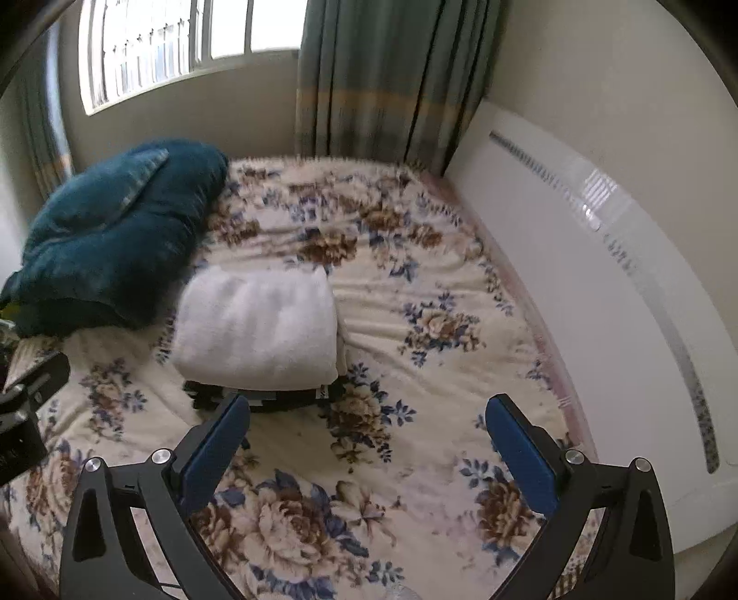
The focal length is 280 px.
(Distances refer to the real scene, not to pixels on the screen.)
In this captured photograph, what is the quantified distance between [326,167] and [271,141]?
18.38 inches

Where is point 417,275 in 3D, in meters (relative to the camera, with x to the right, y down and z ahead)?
(0.134, -0.098, 0.695)

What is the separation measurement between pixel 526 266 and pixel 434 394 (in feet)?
1.721

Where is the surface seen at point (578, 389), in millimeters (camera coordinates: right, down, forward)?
(576, 203, 579)

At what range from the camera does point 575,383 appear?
590 mm

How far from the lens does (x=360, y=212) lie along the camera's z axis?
0.822 metres

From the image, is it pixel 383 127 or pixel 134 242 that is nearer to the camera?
pixel 134 242

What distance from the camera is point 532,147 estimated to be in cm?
67.8

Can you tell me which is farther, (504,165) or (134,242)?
(504,165)

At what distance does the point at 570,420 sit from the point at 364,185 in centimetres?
99.2

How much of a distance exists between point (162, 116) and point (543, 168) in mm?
1665

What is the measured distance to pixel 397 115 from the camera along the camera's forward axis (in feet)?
3.486

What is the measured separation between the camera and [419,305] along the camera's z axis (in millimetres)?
636

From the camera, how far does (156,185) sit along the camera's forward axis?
615 millimetres

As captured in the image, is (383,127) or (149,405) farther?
(383,127)

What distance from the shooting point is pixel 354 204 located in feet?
2.775

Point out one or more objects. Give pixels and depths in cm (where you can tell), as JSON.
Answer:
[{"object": "dark garment", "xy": [277, 397]}, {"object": "white headboard panel", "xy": [577, 277], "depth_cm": 59.4}]

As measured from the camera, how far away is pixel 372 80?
0.910 meters
